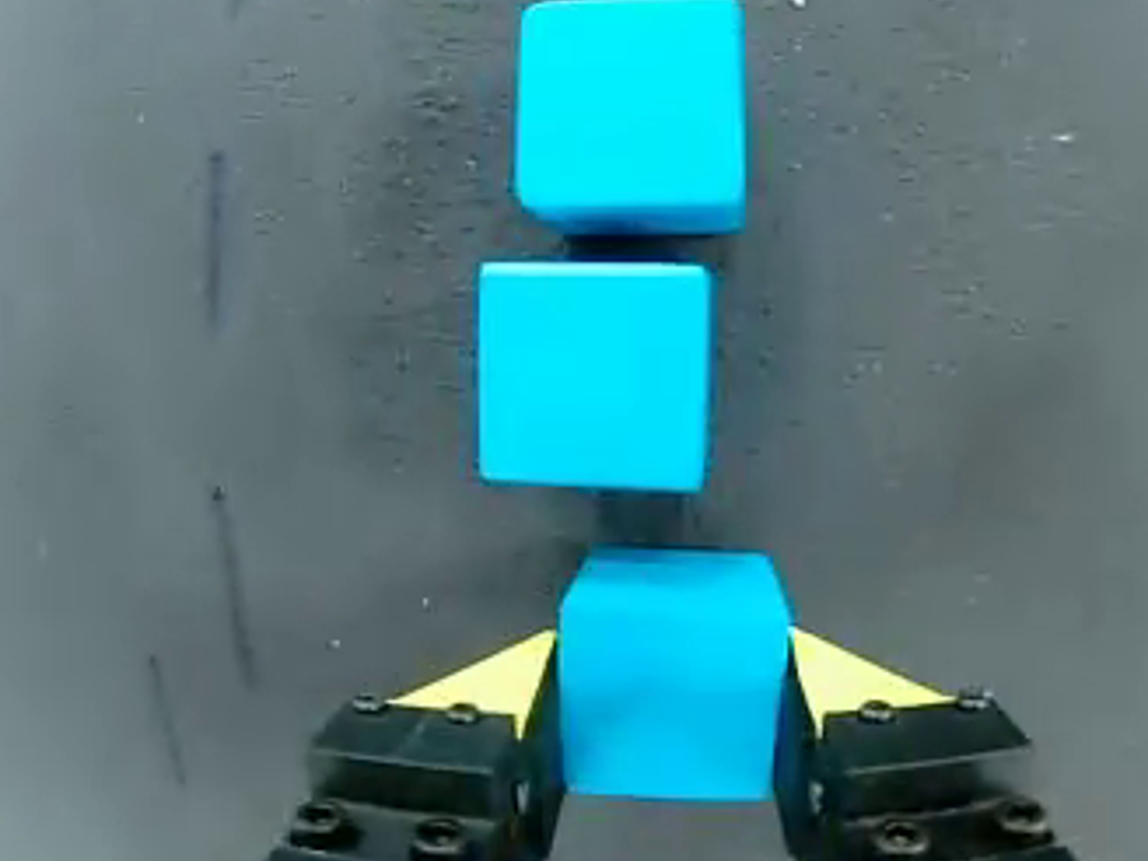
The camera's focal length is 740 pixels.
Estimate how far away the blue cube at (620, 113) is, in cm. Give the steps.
True span: about 3.0 cm
Opposite edges: (519, 113), (743, 113)
Span in pixels = 743 - 519 = 224 px
Depth = focal length * true span / span in pixels = 740 * 3.0 / 224 = 9.9 cm
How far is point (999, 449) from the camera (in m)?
0.121
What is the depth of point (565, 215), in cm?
9.7
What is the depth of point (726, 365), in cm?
12.4
